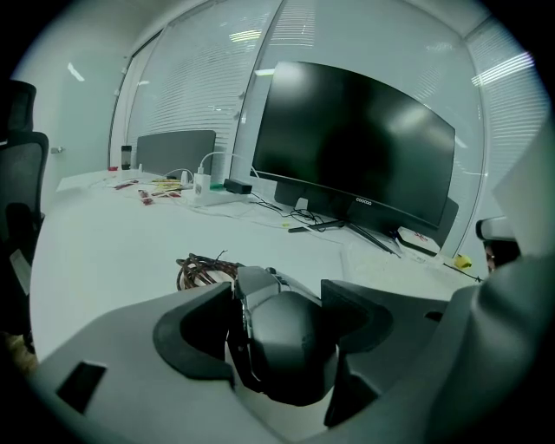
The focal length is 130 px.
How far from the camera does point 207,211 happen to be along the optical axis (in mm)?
309

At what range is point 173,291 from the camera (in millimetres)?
106

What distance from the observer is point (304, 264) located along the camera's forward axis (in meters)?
0.204

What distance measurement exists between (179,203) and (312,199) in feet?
1.352

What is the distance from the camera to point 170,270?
0.419ft

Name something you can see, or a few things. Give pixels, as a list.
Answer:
- mouse [283, 347]

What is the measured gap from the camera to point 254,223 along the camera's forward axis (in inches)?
12.03

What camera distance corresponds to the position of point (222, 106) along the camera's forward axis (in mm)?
444

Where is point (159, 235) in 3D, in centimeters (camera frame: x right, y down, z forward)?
(-19.9, 2.6, 17.9)

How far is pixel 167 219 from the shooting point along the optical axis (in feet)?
0.747

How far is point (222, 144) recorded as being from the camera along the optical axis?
1.640 feet

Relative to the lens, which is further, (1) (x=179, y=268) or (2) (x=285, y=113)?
(2) (x=285, y=113)

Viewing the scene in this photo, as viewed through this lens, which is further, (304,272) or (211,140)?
(211,140)

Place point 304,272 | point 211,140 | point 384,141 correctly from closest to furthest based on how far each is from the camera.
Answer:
1. point 304,272
2. point 384,141
3. point 211,140

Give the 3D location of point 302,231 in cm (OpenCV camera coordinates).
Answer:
(6.2, 2.8, 31.8)

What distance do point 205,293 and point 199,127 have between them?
0.729 meters

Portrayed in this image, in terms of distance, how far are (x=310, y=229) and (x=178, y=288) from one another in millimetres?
268

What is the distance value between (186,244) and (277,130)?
32.0 centimetres
